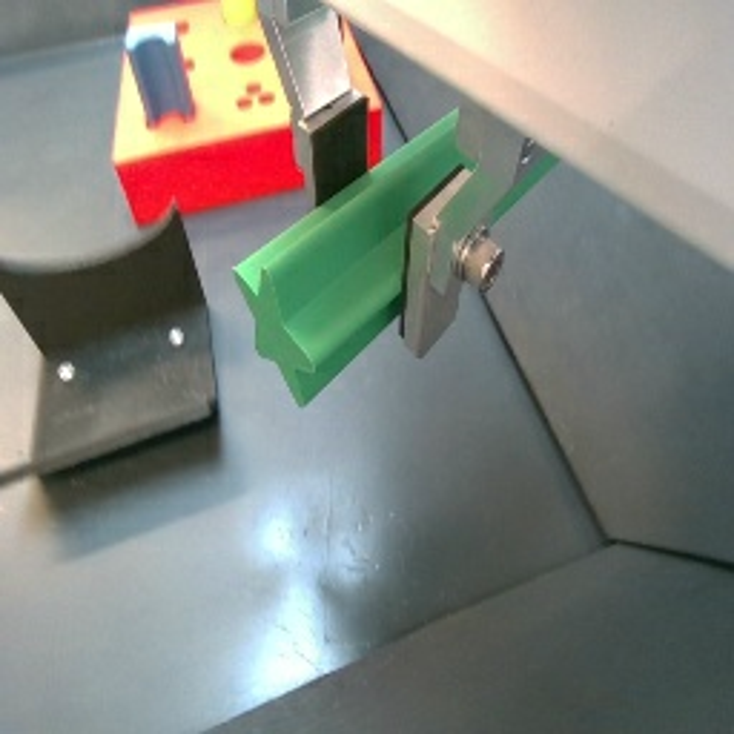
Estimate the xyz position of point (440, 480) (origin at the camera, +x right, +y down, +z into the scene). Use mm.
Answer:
(50, 53, 277)

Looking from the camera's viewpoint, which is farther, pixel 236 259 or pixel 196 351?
pixel 236 259

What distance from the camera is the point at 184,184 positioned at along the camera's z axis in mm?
388

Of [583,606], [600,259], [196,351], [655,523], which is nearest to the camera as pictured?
[583,606]

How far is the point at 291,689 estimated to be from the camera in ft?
0.740

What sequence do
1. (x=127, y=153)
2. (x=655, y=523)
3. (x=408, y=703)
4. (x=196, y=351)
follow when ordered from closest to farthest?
(x=408, y=703) → (x=655, y=523) → (x=196, y=351) → (x=127, y=153)

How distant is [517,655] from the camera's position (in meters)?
0.198

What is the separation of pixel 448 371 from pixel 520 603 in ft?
0.419

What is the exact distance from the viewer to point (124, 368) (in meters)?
0.315

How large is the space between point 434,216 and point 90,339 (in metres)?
0.302

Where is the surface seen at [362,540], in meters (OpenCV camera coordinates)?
(0.002, 0.076, 0.261)

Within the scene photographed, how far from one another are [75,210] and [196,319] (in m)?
0.181

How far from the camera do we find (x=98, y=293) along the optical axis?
30.8 centimetres

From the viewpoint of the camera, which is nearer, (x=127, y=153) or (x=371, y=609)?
(x=371, y=609)

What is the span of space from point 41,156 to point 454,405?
45.8 cm

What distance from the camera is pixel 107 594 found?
0.249 meters

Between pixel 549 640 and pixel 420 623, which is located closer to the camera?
pixel 549 640

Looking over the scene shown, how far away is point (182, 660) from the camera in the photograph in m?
0.232

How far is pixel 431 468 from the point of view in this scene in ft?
0.923

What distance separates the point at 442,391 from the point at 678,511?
0.460 feet

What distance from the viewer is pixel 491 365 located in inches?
12.49

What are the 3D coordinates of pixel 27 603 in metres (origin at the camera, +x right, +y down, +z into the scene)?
(-0.185, 0.099, 0.248)

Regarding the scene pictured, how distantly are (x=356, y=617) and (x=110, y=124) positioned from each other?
46.9cm
